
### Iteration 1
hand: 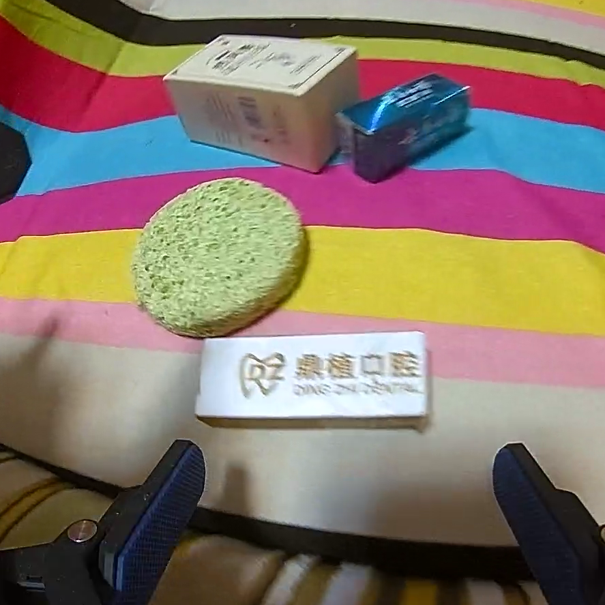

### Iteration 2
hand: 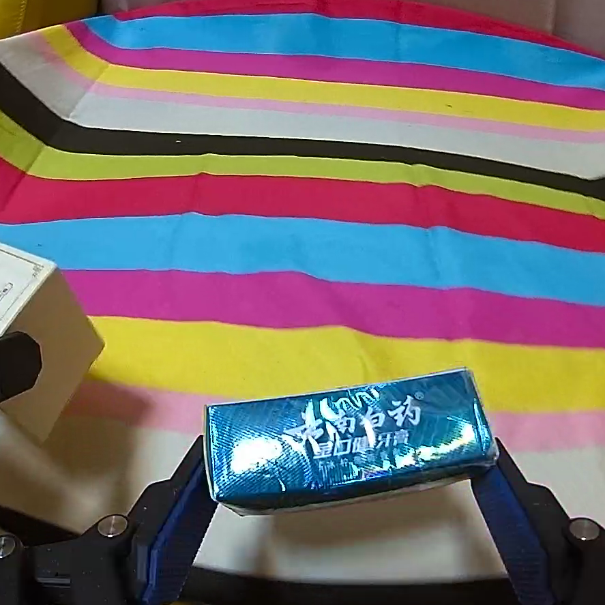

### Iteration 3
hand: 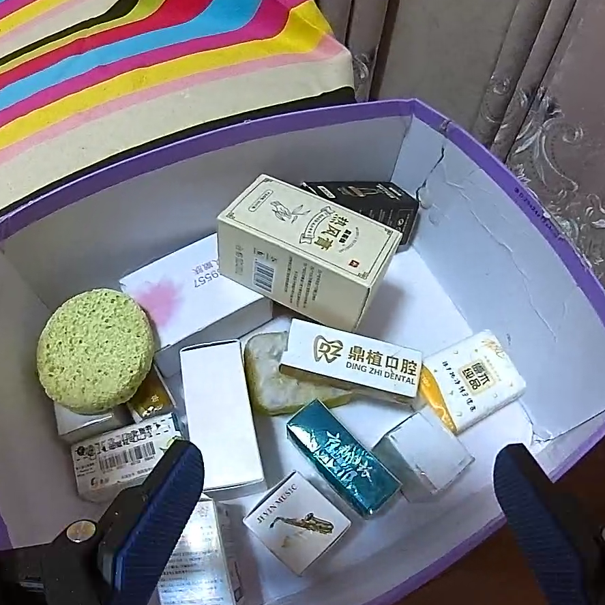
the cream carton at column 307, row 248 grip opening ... 7 centimetres
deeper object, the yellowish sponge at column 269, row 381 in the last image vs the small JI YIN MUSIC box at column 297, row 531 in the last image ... the yellowish sponge
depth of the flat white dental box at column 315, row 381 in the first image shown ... 14 centimetres
